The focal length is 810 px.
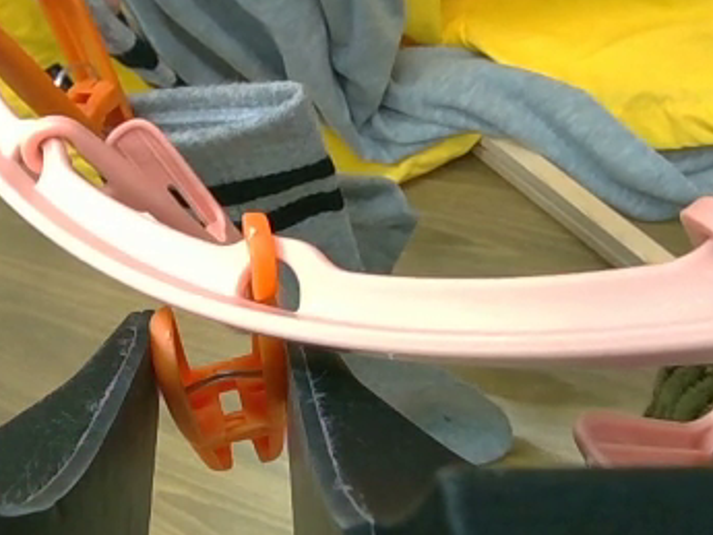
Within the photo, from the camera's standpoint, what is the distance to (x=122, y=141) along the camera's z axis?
161 millimetres

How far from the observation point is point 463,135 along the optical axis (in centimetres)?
50.4

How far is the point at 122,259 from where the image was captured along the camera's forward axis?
121 mm

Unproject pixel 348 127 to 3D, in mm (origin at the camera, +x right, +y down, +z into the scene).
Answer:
(-6, -85, 492)

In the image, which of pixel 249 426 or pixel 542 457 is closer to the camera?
pixel 249 426

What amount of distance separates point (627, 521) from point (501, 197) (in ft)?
1.620

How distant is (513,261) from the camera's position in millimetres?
498

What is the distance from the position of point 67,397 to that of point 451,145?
43.2 centimetres

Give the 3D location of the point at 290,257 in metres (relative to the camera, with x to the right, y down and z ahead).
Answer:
(-0.010, -0.002, 0.115)

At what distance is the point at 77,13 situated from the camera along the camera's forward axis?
0.192m

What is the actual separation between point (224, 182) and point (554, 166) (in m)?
0.299

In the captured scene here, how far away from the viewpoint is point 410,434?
92mm

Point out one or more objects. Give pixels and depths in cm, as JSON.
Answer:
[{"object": "orange clip", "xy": [220, 426], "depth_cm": 13.6}]

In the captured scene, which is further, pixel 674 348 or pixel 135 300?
pixel 135 300

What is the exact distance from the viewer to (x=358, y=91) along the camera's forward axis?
1.572 feet

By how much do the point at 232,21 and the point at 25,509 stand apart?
40.9 cm

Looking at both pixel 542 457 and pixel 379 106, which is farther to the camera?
pixel 379 106

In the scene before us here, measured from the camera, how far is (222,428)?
0.137 meters
